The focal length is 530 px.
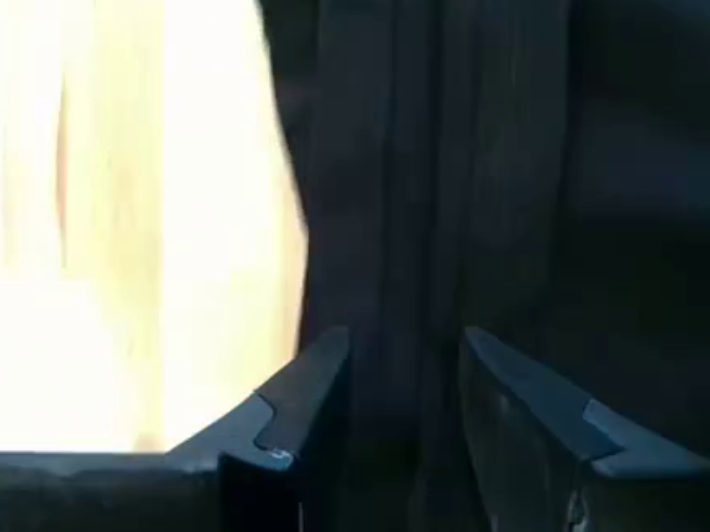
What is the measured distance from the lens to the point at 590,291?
4.19 inches

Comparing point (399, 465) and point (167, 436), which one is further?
point (167, 436)

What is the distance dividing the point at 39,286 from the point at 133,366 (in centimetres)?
5.3

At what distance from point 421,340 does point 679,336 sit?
50 millimetres

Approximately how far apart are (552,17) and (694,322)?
0.07 meters

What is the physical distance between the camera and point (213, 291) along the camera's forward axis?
0.16 metres

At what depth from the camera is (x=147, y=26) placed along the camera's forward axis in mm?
168

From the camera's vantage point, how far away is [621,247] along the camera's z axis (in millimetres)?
104

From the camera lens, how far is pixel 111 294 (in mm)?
176

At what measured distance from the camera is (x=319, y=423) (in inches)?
2.88

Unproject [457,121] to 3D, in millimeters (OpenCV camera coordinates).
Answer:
(23, -32, 116)

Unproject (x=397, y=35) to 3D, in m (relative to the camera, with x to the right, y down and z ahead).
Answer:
(0.010, -0.053, 0.120)

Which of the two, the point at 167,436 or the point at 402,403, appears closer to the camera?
the point at 402,403

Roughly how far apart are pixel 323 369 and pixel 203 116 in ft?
0.34

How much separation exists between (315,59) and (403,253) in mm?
54

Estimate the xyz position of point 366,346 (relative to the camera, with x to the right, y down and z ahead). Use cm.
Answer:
(0.3, 1.8, 12.1)

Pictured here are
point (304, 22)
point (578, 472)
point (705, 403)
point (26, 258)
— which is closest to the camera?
point (578, 472)

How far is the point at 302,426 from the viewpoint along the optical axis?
6.7cm

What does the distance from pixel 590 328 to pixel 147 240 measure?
0.13 metres

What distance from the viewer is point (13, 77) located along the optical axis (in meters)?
0.20

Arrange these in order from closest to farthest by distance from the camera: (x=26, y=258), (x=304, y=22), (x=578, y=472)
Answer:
(x=578, y=472), (x=304, y=22), (x=26, y=258)

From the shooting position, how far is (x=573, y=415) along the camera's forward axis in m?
0.07

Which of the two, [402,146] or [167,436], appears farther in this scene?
[167,436]
